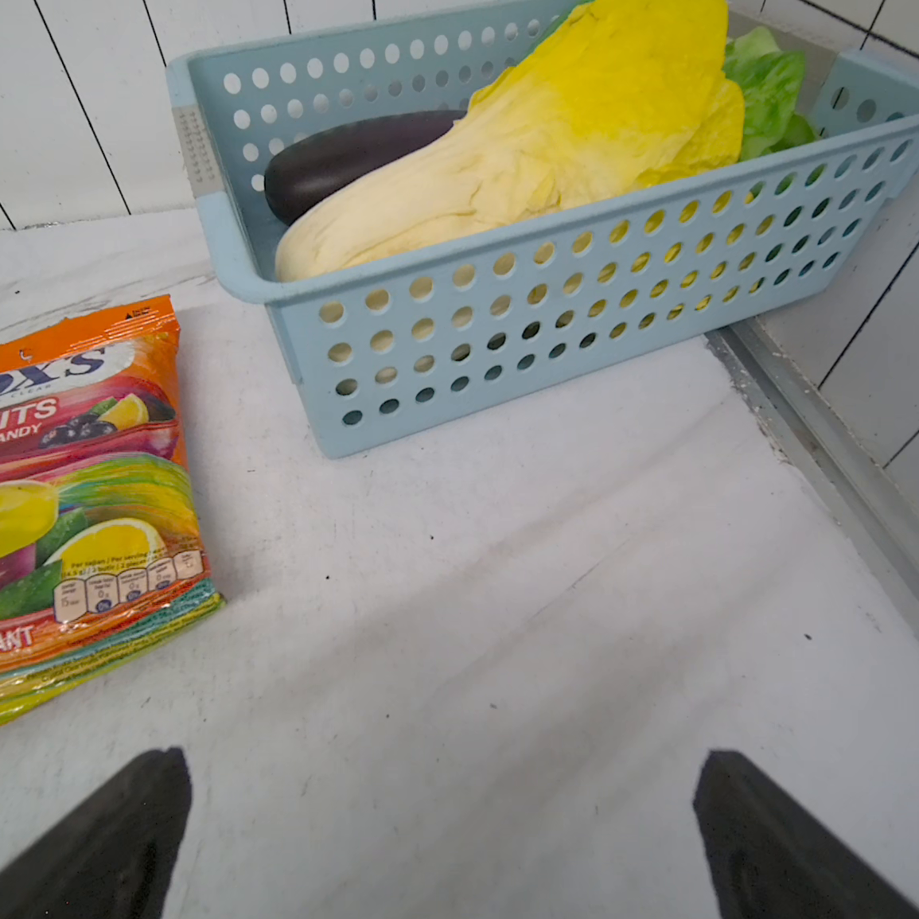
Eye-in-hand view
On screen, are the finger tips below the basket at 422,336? yes
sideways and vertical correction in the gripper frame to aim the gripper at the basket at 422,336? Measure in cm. left by 0.8 centimetres, up by 4.4 centimetres
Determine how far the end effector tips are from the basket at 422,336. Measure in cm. about 13.5 centimetres
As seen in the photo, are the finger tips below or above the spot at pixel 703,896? above
